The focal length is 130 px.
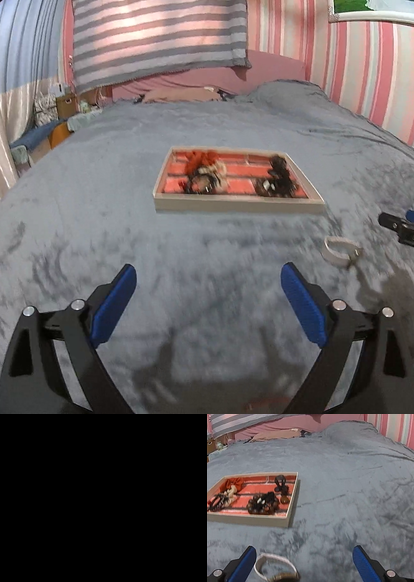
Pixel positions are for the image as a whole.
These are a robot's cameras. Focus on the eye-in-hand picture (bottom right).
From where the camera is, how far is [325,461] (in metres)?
0.655

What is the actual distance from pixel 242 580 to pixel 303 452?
829mm

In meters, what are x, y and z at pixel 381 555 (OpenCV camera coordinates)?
(0.147, 0.112, 0.209)

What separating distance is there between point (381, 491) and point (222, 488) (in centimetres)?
52.9

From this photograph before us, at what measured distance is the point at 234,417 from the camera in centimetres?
137.5

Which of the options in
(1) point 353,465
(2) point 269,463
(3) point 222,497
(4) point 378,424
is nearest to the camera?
(3) point 222,497

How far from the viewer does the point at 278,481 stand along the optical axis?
0.412 meters

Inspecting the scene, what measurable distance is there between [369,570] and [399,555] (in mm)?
201

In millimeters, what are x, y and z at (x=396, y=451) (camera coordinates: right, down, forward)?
(427, -244, 494)

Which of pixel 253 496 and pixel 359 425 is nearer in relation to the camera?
pixel 253 496

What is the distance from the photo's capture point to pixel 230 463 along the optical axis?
71.5 centimetres

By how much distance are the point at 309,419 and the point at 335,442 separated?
84.9cm

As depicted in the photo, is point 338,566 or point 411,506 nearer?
point 338,566

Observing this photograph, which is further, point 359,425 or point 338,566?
point 359,425

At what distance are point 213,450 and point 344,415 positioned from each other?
7.334ft

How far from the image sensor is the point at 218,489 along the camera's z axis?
417mm

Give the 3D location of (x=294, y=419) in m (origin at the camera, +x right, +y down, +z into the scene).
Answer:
(-0.204, -1.133, 1.551)

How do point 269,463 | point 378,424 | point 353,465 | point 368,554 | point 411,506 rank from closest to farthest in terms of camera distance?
point 368,554 → point 411,506 → point 353,465 → point 269,463 → point 378,424

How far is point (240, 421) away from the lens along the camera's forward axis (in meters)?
1.427

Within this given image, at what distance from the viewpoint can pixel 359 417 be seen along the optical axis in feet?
5.064

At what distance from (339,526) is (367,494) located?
0.162 m

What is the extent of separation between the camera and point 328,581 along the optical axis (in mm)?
176

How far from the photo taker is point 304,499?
370 mm
